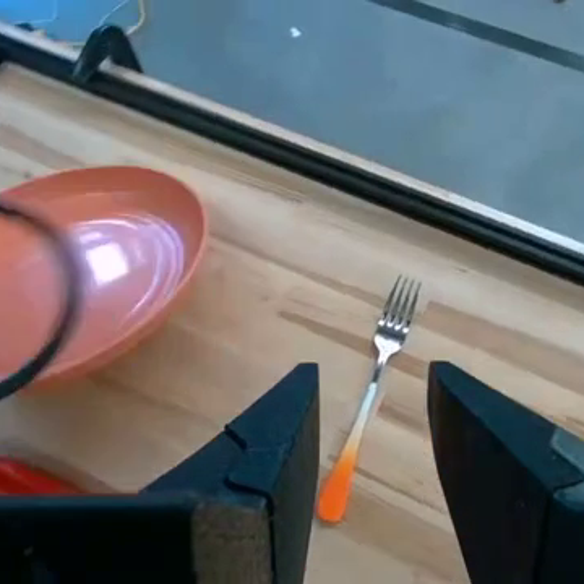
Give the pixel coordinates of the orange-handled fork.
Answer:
(372, 382)
